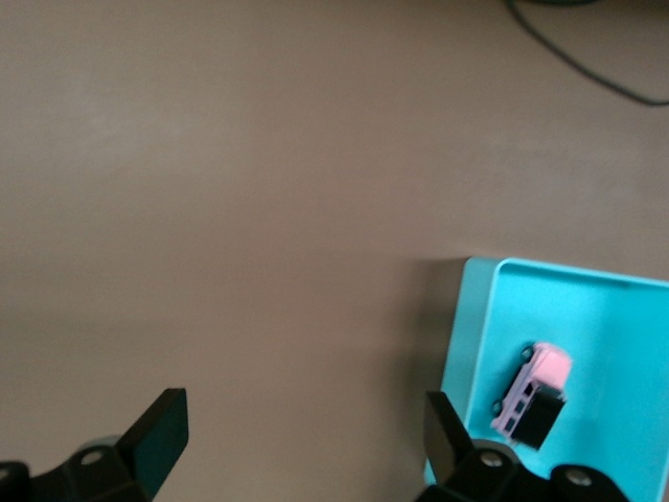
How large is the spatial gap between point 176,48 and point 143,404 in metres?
0.423

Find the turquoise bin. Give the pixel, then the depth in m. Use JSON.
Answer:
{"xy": [585, 303], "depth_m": 0.524}

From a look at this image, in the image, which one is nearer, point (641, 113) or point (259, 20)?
point (259, 20)

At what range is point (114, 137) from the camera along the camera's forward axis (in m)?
0.457

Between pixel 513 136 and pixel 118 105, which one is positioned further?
pixel 513 136

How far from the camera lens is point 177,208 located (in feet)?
1.546

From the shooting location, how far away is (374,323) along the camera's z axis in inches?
19.89

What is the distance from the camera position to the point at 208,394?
50.0 cm

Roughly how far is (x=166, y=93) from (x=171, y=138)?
5.0 cm

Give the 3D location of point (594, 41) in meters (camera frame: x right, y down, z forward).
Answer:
(0.311, -0.255, 0.484)

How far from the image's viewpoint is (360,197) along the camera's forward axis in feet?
1.592

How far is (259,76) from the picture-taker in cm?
46.1

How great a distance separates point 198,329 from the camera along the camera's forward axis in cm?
49.0

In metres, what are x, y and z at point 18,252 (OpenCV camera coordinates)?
(-0.369, 0.000, 0.464)

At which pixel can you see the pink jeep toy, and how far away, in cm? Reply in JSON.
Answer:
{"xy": [534, 391], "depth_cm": 48.6}

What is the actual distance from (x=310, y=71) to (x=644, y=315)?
509mm

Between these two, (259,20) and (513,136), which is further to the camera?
(513,136)

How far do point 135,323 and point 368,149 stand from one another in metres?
0.348

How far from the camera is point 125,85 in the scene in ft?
1.481
